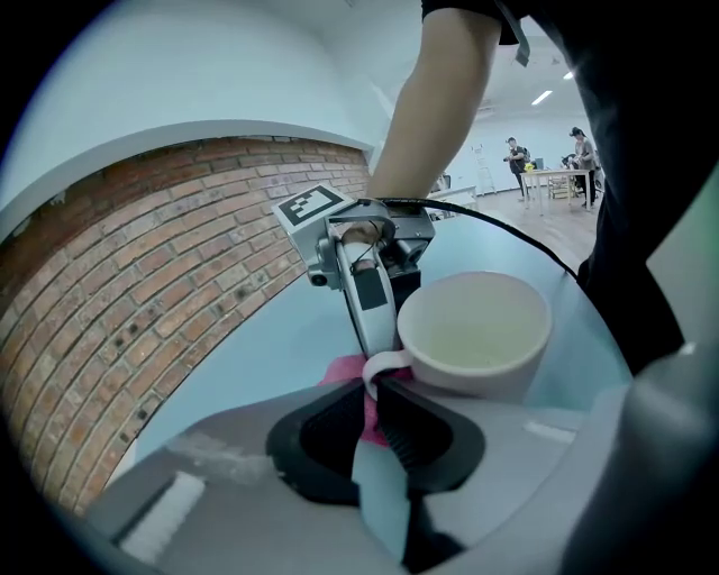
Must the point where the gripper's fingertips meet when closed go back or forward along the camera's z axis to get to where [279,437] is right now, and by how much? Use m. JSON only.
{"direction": "back", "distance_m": 0.066}

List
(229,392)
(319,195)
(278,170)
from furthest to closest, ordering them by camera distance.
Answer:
(278,170) → (229,392) → (319,195)

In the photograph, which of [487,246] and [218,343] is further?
[218,343]

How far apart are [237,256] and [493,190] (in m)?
3.817

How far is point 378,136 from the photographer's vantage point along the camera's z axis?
3.582 ft

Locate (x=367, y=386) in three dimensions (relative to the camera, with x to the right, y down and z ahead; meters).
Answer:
(0.003, 0.061, 0.101)

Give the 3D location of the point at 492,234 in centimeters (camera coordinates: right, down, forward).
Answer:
(31.1, -14.0, 33.9)

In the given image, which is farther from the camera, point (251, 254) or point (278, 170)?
point (278, 170)

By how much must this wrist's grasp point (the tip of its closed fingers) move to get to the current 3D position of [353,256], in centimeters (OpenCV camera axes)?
(-1.6, -8.0, 1.7)

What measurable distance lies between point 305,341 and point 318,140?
1.116 meters

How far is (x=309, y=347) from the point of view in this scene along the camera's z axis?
0.847 ft

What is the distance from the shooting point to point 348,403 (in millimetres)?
85

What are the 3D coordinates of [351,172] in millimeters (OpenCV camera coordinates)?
(-87, -839, 1038)

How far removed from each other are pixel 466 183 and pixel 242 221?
3.463m

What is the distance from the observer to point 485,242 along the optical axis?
316 millimetres

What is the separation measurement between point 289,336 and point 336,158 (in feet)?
3.675

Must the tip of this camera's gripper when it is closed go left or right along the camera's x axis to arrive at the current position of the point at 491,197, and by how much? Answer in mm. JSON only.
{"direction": "right", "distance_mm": 2367}

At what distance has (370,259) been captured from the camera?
0.416 feet

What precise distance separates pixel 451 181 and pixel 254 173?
321.8 cm

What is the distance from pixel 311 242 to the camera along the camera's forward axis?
0.450 feet

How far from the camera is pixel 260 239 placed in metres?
0.552

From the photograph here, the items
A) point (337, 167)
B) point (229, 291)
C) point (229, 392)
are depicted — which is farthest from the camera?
point (337, 167)

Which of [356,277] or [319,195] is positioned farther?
[319,195]

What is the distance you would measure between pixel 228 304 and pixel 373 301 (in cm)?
54.9

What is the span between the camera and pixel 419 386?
0.088 metres

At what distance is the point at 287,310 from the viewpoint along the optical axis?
0.428m

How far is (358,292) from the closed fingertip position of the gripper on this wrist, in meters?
0.054
